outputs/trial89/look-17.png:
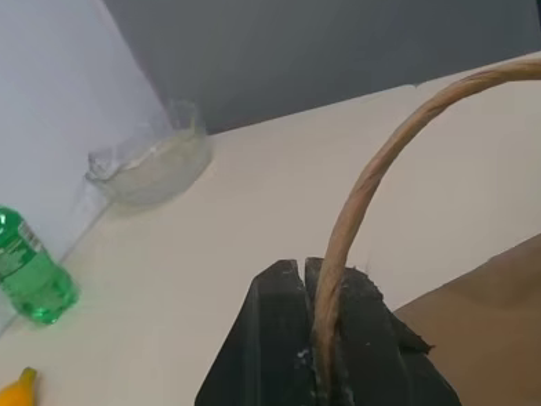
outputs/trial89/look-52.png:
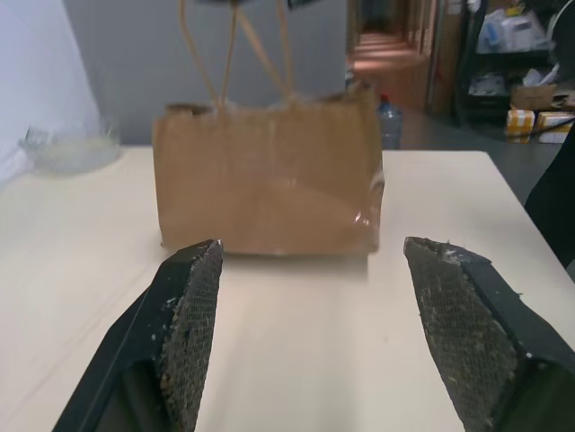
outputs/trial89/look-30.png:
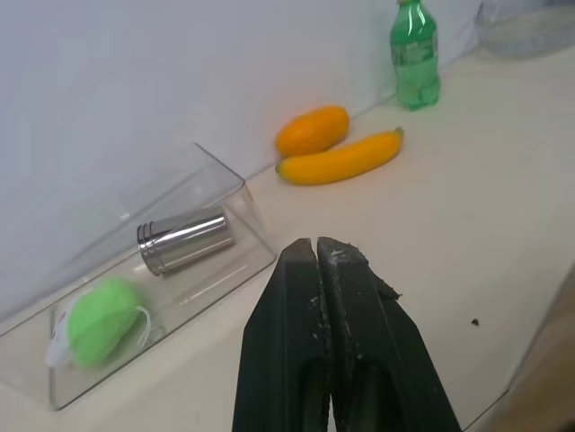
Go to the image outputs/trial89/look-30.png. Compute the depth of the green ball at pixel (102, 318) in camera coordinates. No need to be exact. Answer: 309 millimeters.
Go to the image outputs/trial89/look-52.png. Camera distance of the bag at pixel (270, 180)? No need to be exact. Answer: 304 millimeters.
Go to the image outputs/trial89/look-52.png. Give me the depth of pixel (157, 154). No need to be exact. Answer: 323 millimeters.
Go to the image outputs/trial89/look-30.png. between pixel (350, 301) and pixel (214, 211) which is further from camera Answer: Pixel (214, 211).
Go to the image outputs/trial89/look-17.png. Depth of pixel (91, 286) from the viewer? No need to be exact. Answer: 572 millimeters.
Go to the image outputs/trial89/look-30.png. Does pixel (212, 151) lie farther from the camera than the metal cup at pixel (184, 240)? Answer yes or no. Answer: Yes.
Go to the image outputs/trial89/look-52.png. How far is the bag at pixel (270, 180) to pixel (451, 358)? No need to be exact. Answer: 241 millimeters.
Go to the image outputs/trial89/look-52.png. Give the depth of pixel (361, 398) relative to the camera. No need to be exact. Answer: 220 millimeters.
